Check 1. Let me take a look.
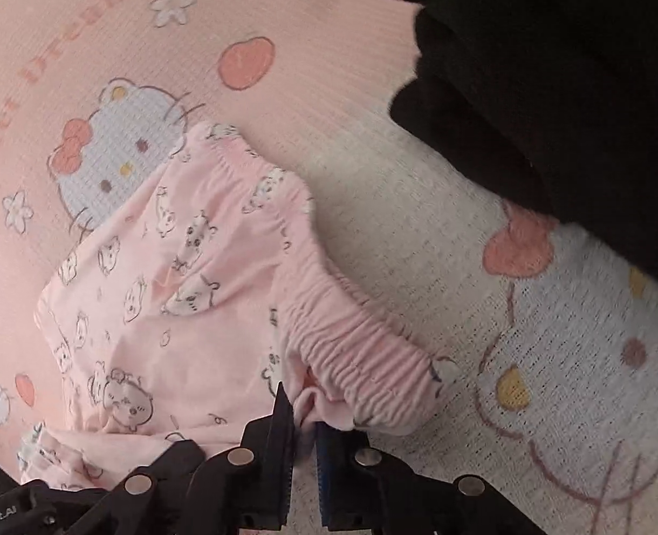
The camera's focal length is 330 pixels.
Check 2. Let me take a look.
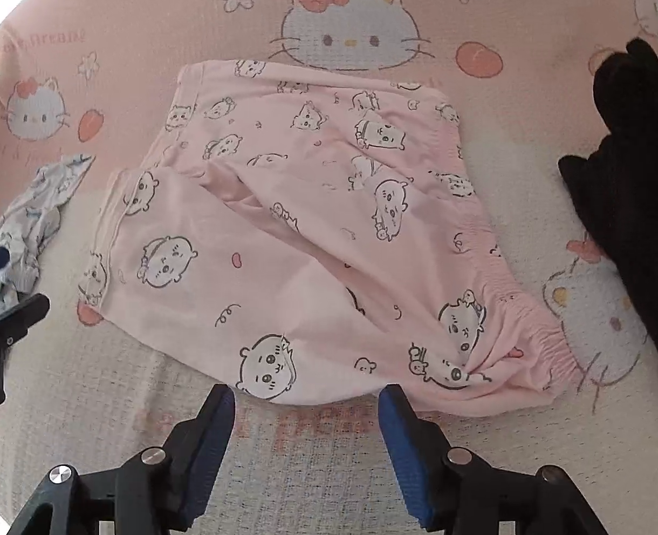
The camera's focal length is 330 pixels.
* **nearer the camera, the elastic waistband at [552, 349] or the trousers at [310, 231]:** The elastic waistband
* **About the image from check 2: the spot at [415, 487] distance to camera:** 0.072 m
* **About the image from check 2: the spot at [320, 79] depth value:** 0.323 m
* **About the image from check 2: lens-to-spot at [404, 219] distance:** 0.191 m
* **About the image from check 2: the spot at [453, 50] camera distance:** 0.317 m
